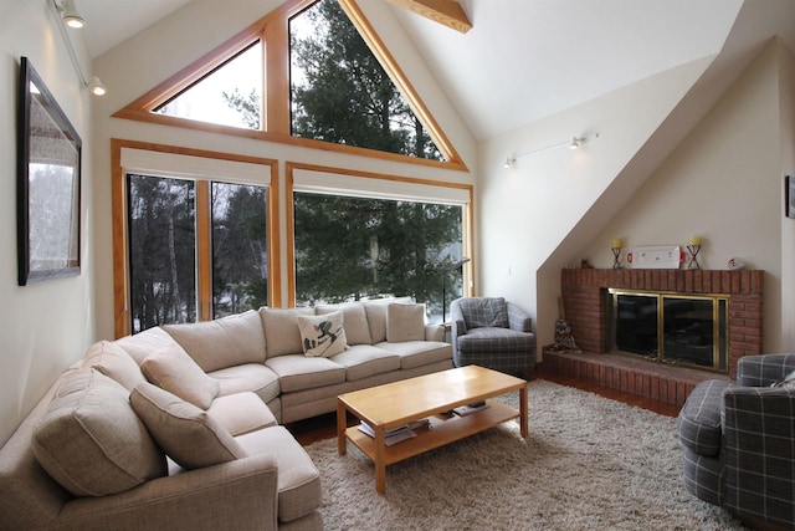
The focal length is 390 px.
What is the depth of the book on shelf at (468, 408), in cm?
270.7
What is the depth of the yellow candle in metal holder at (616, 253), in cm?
418.0
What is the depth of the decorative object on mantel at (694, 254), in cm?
362.7
